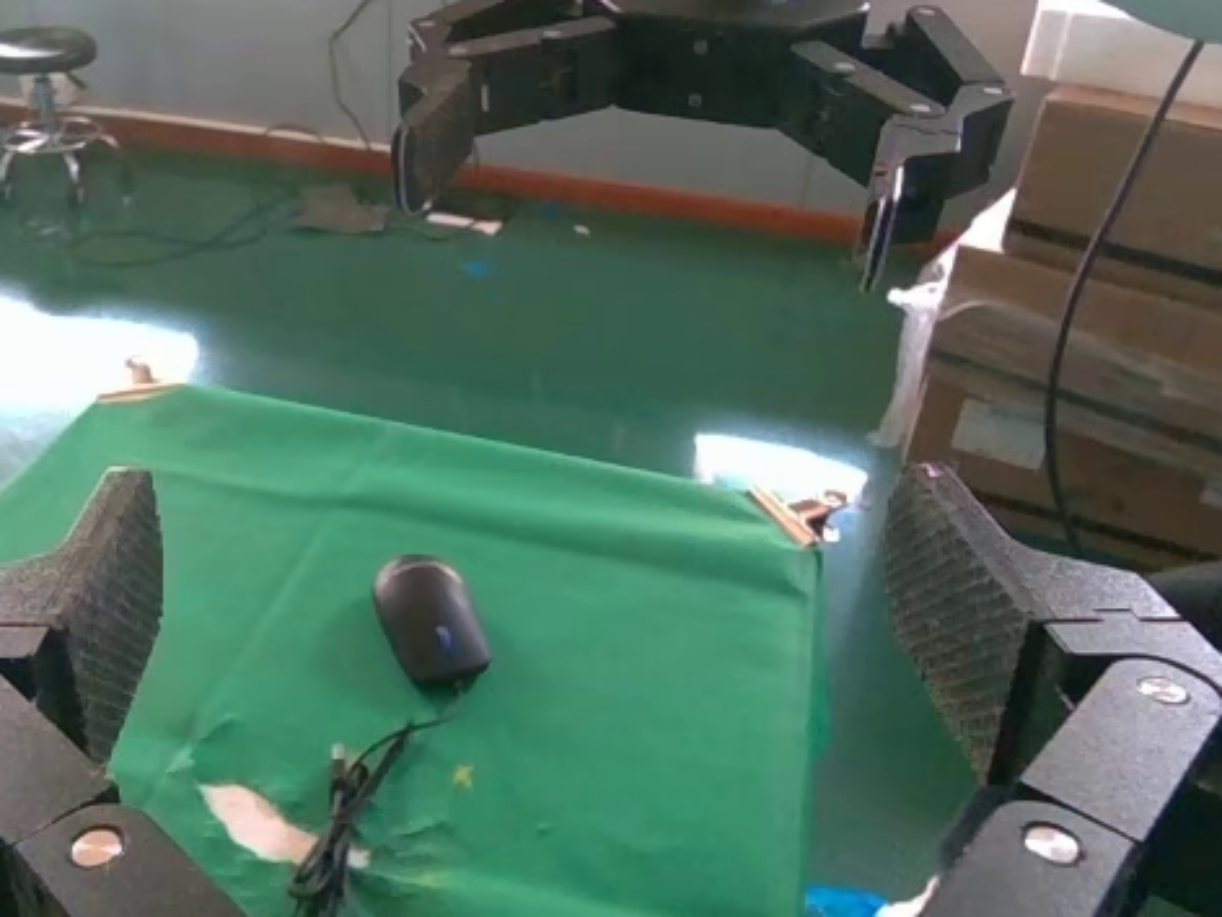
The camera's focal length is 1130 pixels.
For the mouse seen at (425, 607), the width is 0.06 meters.
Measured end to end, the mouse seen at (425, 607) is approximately 0.09 meters.
